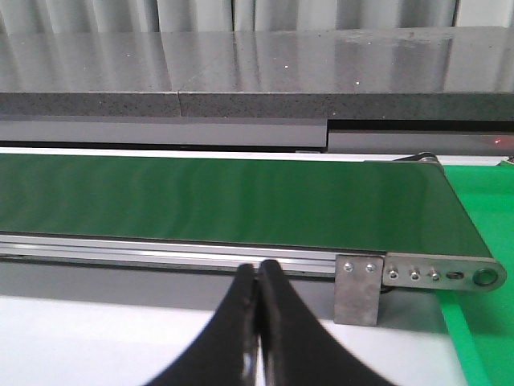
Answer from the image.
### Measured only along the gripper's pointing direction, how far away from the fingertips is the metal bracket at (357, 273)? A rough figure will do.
15 cm

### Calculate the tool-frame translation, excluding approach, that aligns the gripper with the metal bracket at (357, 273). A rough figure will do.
Right 7 cm, down 9 cm

